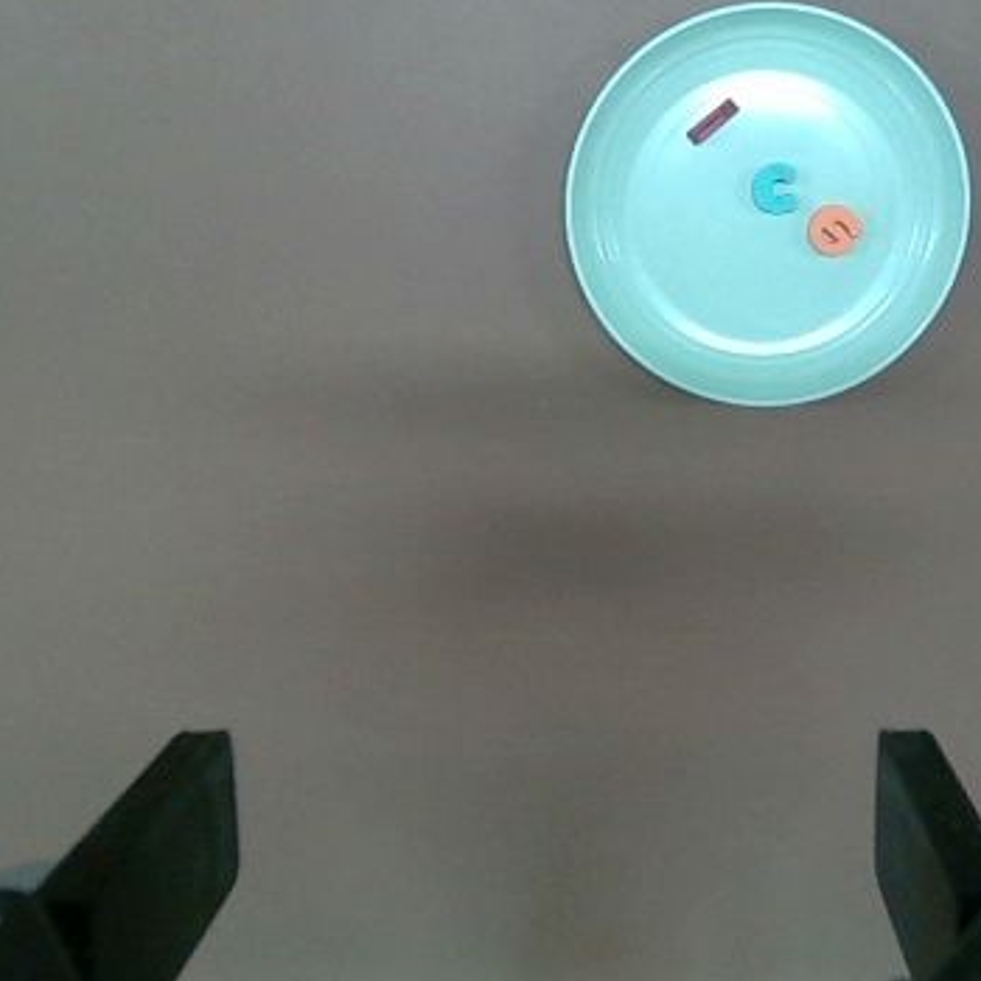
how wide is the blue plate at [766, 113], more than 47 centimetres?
Nope

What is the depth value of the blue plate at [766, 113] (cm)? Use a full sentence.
The camera is separated from the blue plate at [766, 113] by 53.9 centimetres.

